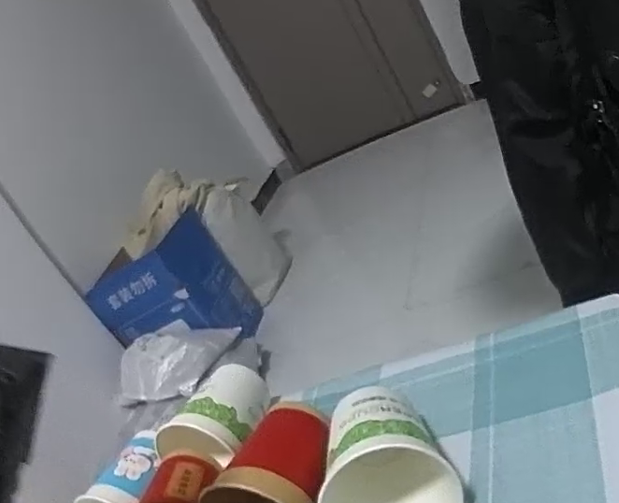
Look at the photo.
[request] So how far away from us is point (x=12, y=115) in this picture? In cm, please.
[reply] 139.0 cm
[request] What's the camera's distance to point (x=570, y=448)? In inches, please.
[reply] 9.8 in
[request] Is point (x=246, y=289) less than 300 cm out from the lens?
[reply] yes
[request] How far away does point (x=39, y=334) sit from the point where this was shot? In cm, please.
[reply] 123.5 cm
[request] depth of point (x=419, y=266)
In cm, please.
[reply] 136.0 cm
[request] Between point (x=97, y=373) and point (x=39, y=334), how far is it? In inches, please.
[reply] 7.3 in
